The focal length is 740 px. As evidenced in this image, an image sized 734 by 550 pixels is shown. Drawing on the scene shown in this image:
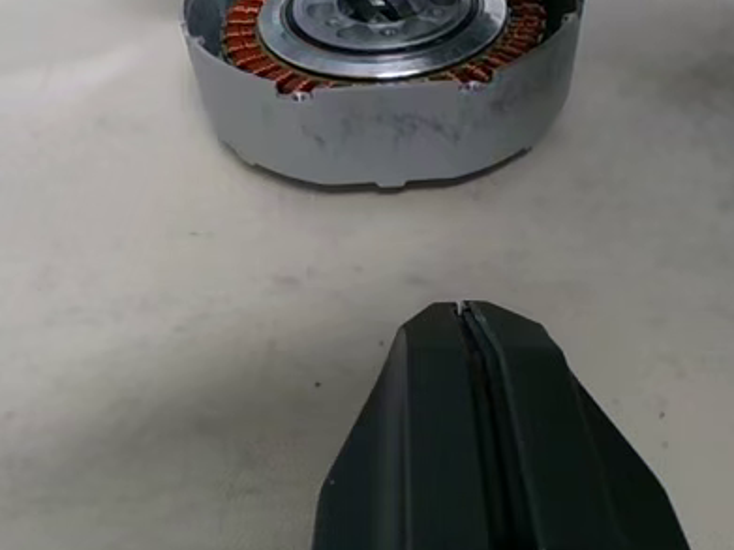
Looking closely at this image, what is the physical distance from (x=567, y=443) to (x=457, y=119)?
0.318 feet

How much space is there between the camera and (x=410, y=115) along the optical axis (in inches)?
5.88

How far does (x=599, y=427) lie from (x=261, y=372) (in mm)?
76

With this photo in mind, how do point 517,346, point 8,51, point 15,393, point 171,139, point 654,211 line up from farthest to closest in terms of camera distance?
point 8,51, point 171,139, point 654,211, point 15,393, point 517,346

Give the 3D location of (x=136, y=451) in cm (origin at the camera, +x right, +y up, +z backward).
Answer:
(-3.8, -2.9, -12.5)

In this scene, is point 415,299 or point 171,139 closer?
point 415,299

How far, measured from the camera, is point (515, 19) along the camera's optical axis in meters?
0.172

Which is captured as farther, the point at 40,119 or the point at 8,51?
the point at 8,51

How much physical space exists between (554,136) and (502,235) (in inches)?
1.43

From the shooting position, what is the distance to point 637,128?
175mm

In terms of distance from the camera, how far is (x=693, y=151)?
0.550 ft

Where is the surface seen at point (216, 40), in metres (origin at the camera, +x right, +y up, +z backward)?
(-0.036, 0.057, -0.180)

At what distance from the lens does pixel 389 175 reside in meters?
0.160

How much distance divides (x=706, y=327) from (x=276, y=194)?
9.4 cm

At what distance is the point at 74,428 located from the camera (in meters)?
0.129

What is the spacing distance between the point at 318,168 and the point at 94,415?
6.7cm

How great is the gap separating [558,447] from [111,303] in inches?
4.23

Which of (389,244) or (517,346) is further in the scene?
(389,244)

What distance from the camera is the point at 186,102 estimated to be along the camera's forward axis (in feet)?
0.644

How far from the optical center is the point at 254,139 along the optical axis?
163 millimetres

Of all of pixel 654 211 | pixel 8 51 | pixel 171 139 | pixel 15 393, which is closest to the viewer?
pixel 15 393

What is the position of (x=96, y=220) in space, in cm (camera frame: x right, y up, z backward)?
(-6.0, 1.2, -16.6)

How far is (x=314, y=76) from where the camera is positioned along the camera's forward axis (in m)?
0.161
